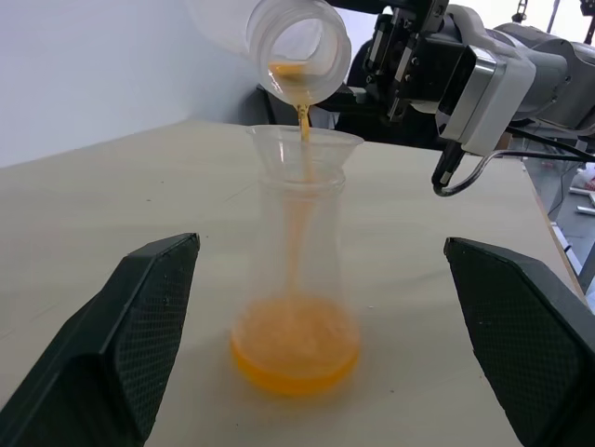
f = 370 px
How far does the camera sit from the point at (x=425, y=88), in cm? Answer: 19.8 cm.
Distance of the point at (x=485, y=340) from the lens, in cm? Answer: 8.1 cm.
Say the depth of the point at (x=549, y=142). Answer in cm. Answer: 29.4 cm.
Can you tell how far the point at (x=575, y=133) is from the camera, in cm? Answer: 26.7 cm.
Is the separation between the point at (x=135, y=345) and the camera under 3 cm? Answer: Nope.
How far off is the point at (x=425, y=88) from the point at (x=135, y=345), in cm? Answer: 19.1 cm.
